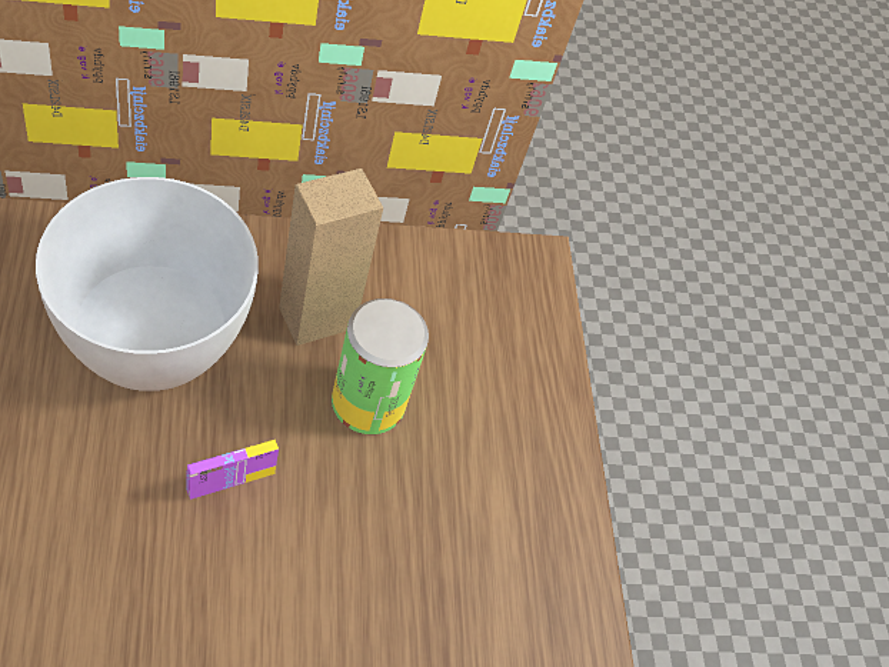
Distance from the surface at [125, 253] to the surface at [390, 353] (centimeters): 29.5
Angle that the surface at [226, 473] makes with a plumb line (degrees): 0
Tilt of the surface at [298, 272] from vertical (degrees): 0
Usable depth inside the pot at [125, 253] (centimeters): 9.7
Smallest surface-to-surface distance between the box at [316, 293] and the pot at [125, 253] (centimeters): 2.8
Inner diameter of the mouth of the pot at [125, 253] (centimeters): 17.7
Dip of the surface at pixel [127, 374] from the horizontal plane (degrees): 77
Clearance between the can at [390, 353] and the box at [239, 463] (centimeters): 7.3
